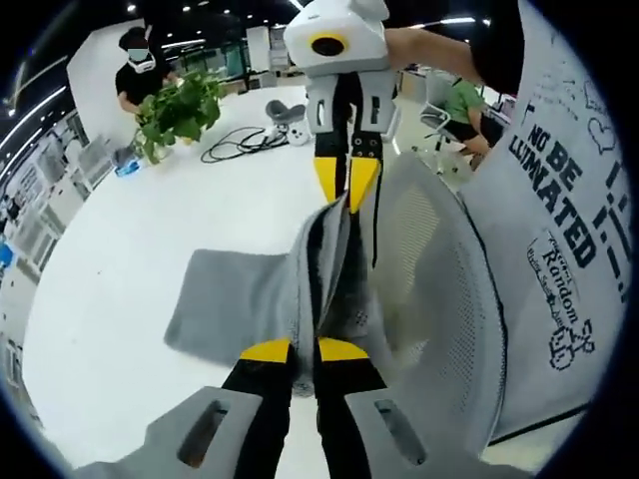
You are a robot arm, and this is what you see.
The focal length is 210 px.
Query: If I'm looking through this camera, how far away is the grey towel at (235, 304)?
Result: 11.8 in
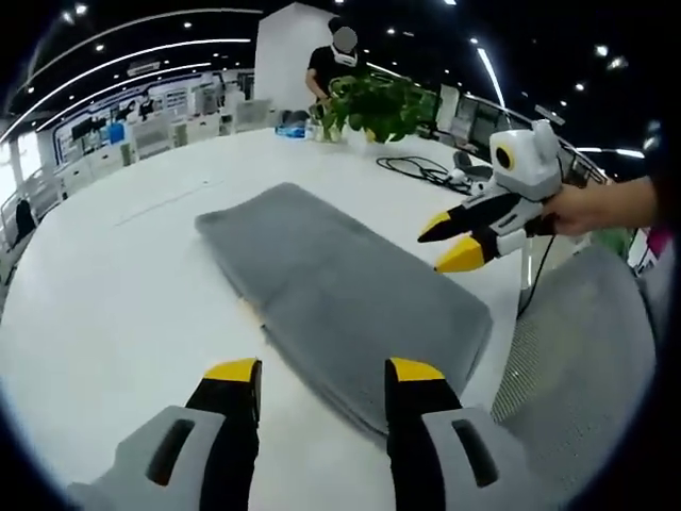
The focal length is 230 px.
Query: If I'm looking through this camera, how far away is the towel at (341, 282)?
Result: 9.5 in
